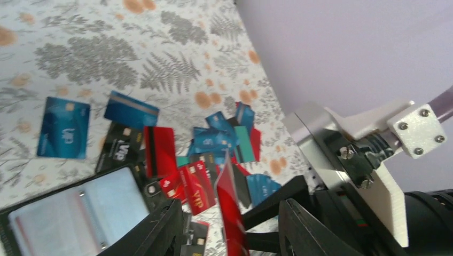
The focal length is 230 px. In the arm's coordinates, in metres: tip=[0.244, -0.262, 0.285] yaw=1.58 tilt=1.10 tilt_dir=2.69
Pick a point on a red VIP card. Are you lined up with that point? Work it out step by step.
Red VIP card: at (198, 190)
Spot straight below the gripper: (86, 236)
Offset right in the image: about 0.162 m
Offset up in the image: about 0.081 m
Image right, in the arm's axes = (cos(yaw), sin(yaw)) = (cos(1.58), sin(1.58)) = (-0.009, 1.000)
Image up, in the arm's axes = (-sin(yaw), cos(yaw)) = (-1.000, -0.009)
Move = offset right * image right + offset up * image up = 0.162 * (-0.009, 1.000) + 0.081 * (-1.000, -0.009) = (-0.082, 0.161) m
Target = tip + move = (0.244, -0.262) + (-0.082, 0.161) = (0.162, -0.101) m
Distance to move = sqrt((-0.082)^2 + 0.161^2) = 0.181 m
Lined up (within 0.02 m)? 0.181 >= 0.02, so no
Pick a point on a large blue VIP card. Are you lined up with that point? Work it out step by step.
Large blue VIP card: at (62, 143)
Spot straight below the gripper: (86, 236)
Offset right in the image: about -0.055 m
Offset up in the image: about 0.112 m
Image right, in the arm's axes = (cos(yaw), sin(yaw)) = (cos(1.58), sin(1.58)) = (-0.009, 1.000)
Image up, in the arm's axes = (-sin(yaw), cos(yaw)) = (-1.000, -0.009)
Move = offset right * image right + offset up * image up = -0.055 * (-0.009, 1.000) + 0.112 * (-1.000, -0.009) = (-0.112, -0.056) m
Target = tip + move = (0.244, -0.262) + (-0.112, -0.056) = (0.132, -0.318) m
Distance to move = sqrt((-0.112)^2 + (-0.056)^2) = 0.125 m
Lined up (within 0.02 m)? 0.125 >= 0.02, so no
